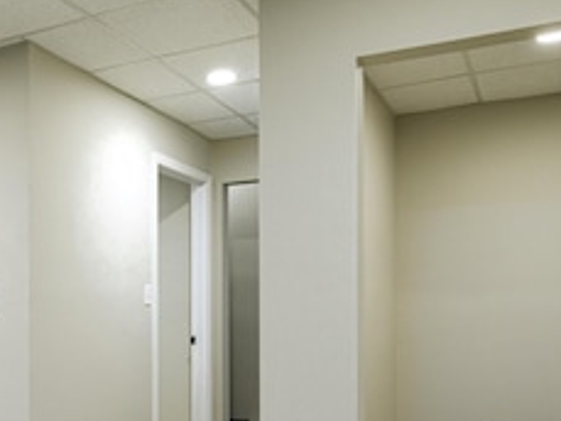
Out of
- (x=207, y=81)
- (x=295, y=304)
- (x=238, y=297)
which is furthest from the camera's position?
(x=238, y=297)

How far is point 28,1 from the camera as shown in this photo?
3248 mm

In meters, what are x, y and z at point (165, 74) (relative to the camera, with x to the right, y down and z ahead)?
(-0.65, -0.74, 4.30)

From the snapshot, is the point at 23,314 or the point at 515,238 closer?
the point at 23,314

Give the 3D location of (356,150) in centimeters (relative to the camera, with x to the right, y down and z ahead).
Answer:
(26, -21, 310)

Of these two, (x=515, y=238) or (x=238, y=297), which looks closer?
(x=515, y=238)

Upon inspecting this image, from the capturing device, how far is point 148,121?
4926 mm

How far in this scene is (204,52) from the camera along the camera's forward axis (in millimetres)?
4024

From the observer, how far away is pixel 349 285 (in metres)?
3.03

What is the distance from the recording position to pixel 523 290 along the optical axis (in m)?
5.02

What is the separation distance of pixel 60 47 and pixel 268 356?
188 centimetres

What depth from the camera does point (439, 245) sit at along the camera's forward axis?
205 inches

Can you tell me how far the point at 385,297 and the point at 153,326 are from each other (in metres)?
1.41

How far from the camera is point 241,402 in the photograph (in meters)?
7.27

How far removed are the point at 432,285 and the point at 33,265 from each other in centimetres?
266

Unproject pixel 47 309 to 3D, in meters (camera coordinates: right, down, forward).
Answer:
(-1.15, 0.48, 3.66)

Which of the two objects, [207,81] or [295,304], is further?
[207,81]

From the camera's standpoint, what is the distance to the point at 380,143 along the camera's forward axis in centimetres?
486

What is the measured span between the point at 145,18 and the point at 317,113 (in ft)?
3.16

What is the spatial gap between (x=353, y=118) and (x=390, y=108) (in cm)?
211

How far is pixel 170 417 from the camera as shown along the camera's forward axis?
5.67m

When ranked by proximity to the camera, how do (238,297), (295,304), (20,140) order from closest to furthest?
(295,304), (20,140), (238,297)

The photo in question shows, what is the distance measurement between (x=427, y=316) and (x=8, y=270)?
8.99 feet
